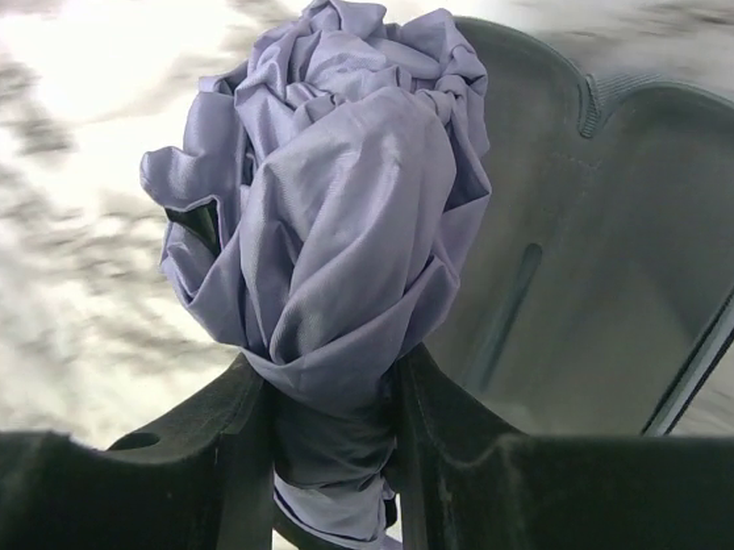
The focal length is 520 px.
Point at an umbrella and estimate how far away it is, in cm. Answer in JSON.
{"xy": [336, 216], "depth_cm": 9.6}
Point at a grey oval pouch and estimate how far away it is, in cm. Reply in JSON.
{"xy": [600, 255], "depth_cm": 18.9}
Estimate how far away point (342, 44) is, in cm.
12.4
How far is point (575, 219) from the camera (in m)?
0.191
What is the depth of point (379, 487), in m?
0.137
